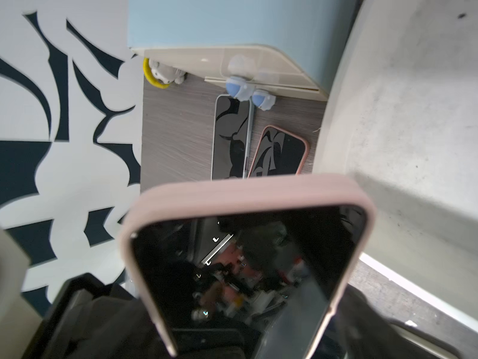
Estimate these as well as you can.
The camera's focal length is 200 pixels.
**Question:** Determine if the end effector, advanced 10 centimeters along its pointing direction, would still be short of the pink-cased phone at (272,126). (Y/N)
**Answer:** Y

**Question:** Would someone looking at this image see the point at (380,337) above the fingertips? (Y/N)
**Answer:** N.

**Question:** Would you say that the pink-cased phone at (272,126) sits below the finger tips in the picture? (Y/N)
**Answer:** N.

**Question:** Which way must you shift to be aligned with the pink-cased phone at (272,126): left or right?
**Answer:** The answer is right.

